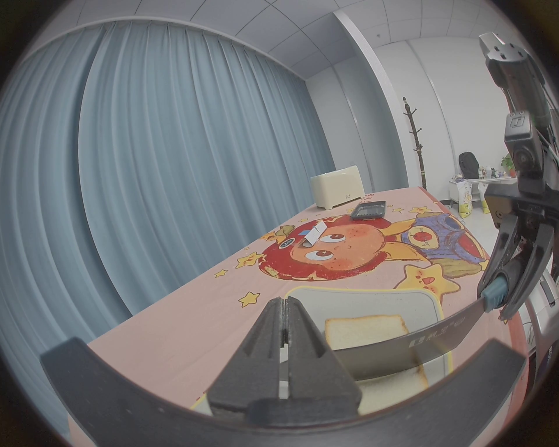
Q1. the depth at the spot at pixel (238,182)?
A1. Roughly 39.2 in from the viewpoint.

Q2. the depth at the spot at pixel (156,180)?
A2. Roughly 24.2 in from the viewpoint.

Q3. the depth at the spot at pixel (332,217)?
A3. Roughly 20.3 in from the viewpoint.

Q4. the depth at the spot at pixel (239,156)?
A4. Roughly 39.5 in from the viewpoint.

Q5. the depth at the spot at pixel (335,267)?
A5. Roughly 9.9 in from the viewpoint.

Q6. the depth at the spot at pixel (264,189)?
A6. Roughly 46.1 in from the viewpoint.

